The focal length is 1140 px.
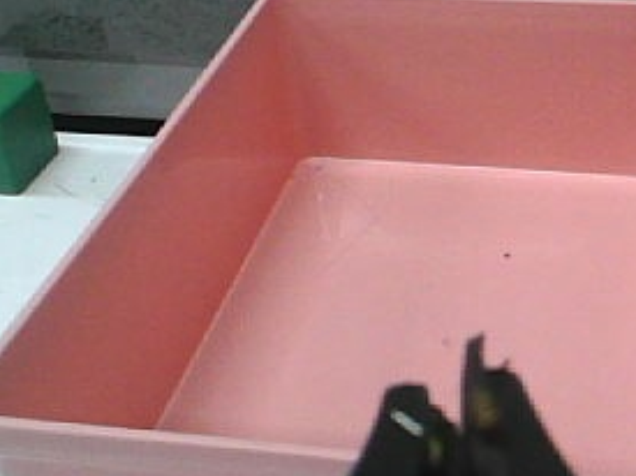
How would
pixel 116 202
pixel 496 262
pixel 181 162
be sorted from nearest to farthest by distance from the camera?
pixel 116 202 → pixel 181 162 → pixel 496 262

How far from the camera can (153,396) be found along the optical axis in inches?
18.72

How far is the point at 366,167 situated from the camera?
622 millimetres

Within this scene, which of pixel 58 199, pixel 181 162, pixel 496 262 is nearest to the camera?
pixel 181 162

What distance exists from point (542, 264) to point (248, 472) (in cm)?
24.9

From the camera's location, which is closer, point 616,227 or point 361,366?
point 361,366

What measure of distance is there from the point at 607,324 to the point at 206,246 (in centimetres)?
18.2

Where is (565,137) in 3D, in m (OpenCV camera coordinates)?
(0.130, -0.053, 0.588)

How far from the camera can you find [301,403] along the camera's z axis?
479mm

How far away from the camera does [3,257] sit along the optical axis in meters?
0.596

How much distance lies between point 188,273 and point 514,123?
198 millimetres

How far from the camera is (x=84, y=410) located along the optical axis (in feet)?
1.389

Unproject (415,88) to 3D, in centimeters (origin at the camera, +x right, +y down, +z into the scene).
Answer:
(5.1, -7.8, 59.3)

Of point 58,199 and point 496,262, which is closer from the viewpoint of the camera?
point 496,262

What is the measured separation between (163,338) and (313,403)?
0.220 feet

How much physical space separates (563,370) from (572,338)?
2.1 centimetres

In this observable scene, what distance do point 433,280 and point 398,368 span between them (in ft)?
0.202

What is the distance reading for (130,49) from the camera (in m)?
0.646

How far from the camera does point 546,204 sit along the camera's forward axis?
0.580m

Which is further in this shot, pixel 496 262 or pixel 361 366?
pixel 496 262

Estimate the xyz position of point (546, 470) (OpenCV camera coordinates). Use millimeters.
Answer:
(19, 19, 93)

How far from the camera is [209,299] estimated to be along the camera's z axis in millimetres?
521

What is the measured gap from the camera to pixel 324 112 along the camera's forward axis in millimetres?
615
